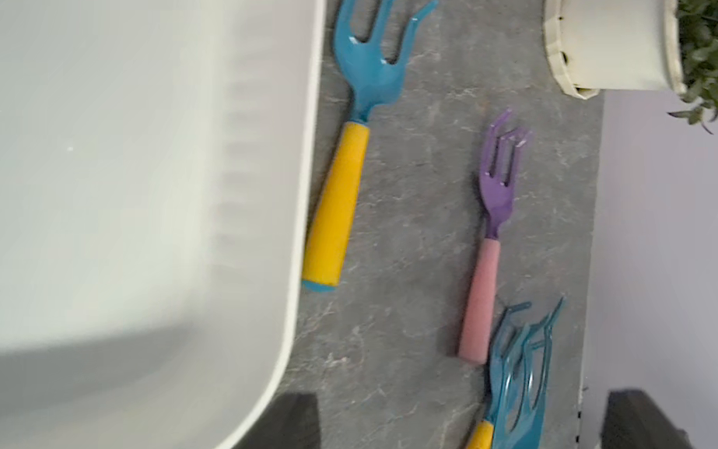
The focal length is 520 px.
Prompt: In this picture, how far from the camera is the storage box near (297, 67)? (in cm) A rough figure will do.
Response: 26 centimetres.

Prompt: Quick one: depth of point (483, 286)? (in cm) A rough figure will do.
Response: 47 centimetres.

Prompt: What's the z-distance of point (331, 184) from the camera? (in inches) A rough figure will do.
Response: 14 inches.

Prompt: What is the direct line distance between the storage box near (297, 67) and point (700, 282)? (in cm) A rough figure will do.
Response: 62 centimetres.

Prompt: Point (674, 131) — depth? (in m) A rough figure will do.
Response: 0.64 metres.

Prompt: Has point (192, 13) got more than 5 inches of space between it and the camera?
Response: Yep.

